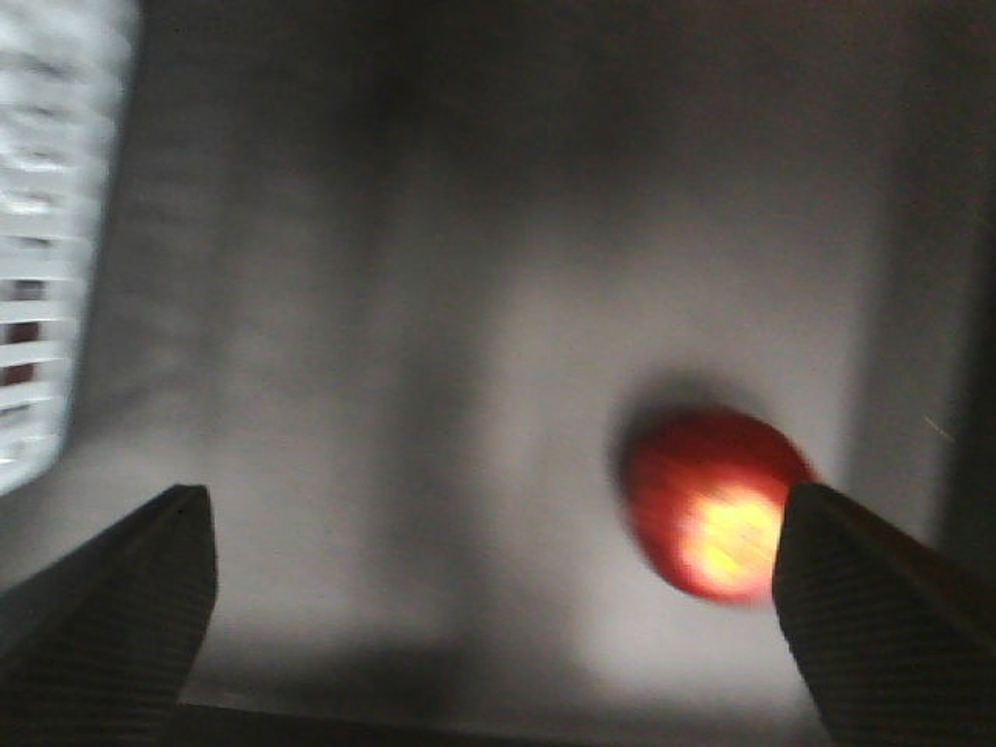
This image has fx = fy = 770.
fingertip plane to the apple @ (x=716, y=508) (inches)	5.3
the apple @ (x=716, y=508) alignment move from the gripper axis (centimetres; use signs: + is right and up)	(+7.9, -8.0)
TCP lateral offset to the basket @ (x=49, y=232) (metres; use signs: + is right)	-0.162
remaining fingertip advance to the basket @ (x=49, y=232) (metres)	0.180
